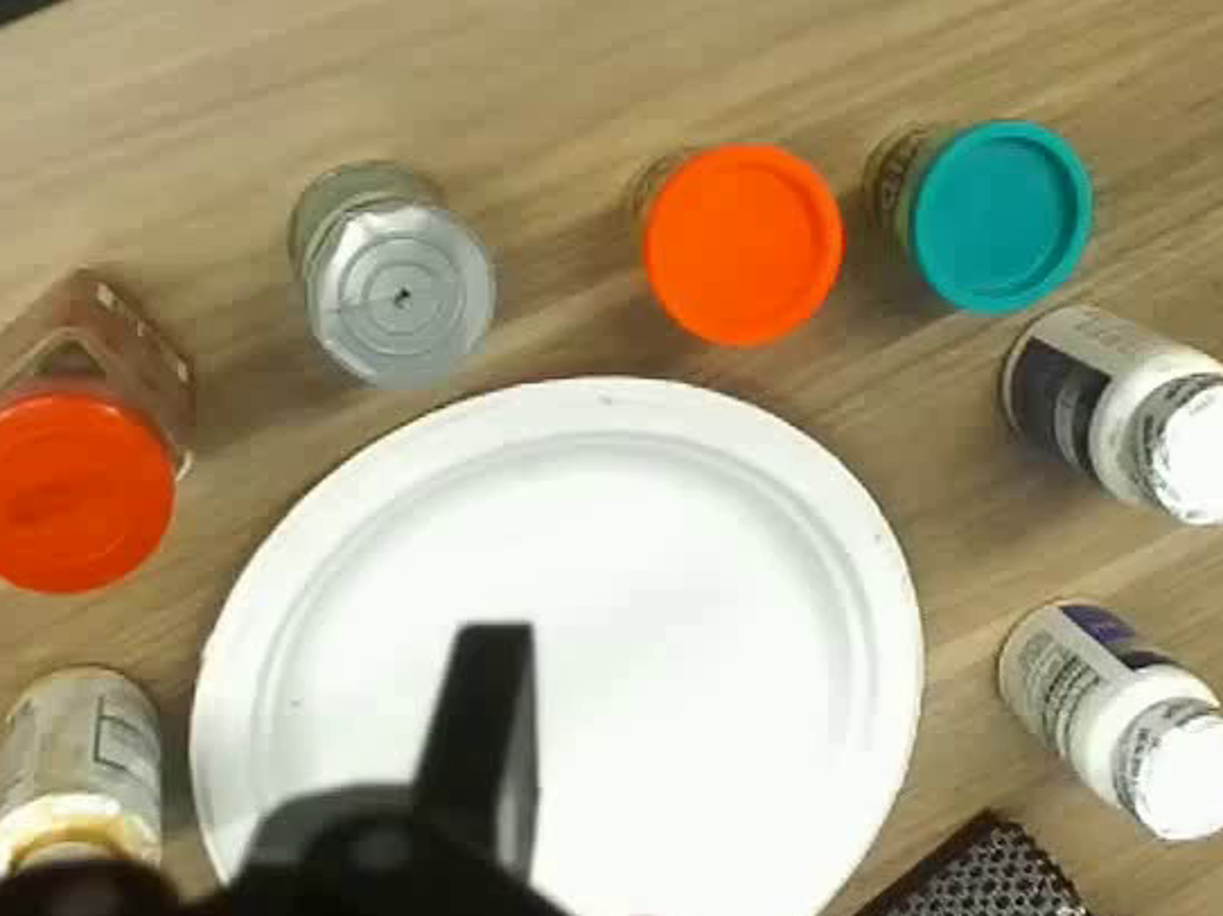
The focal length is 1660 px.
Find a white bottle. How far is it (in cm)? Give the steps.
Position in the image: (1102, 696)
Edges: (1081, 779), (1172, 661)
Span in pixels = √((1172 − 1081)² + (779 − 661)²) = 149 px
Actual span ≈ 4.4 cm
Distance from the camera = focal length × actual span / span in pixels = 1660 × 4.4 / 149 = 49.0 cm
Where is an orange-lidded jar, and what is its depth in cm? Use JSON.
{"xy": [68, 436], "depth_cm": 33.6}
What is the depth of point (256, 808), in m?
0.469
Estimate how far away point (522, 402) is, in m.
0.453
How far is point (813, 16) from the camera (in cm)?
45.8
